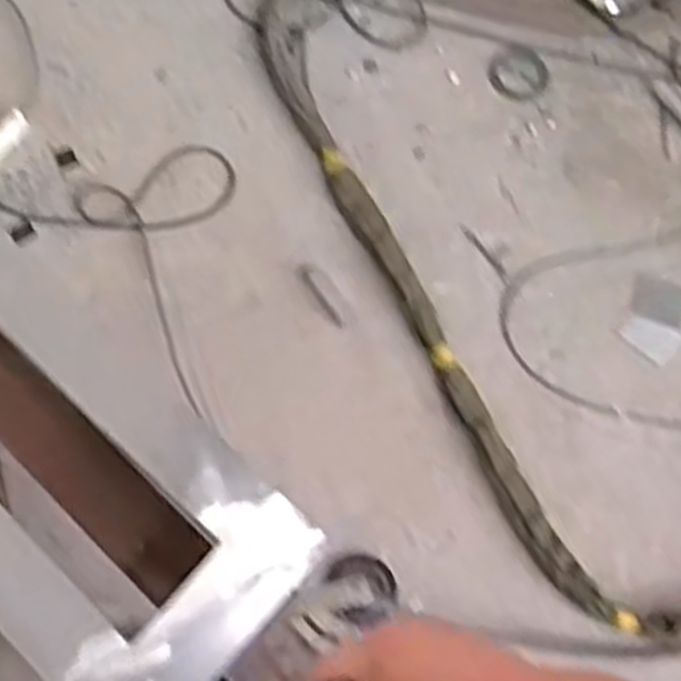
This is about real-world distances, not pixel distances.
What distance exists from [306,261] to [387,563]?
1.548 ft

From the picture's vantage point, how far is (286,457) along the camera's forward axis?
4.855 ft

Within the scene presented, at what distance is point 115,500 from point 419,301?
0.708m

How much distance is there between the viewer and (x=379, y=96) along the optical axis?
5.551 feet

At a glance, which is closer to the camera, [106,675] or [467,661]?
[467,661]

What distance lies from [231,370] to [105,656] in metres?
0.669

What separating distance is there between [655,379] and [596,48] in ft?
2.081

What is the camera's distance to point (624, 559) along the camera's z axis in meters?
1.505

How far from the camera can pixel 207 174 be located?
1574 mm

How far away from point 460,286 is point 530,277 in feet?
0.419

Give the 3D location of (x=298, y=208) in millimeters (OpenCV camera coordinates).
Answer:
(-71, -219, 1575)

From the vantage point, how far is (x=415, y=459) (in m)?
1.505

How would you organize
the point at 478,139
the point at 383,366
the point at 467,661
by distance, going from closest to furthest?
1. the point at 467,661
2. the point at 383,366
3. the point at 478,139

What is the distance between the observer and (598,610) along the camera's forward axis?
1458 mm

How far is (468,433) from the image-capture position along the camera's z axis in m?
1.502

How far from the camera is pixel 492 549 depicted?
4.862ft

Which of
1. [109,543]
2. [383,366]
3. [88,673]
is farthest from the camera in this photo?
[383,366]

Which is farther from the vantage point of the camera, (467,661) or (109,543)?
(109,543)

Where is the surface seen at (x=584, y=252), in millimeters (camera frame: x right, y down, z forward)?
(400, -152, 1662)

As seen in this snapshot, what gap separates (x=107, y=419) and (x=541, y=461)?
0.799m

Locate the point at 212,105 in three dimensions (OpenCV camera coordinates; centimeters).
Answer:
(-22.2, -40.9, 161.8)

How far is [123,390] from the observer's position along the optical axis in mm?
919

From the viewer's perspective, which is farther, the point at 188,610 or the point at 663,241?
the point at 663,241
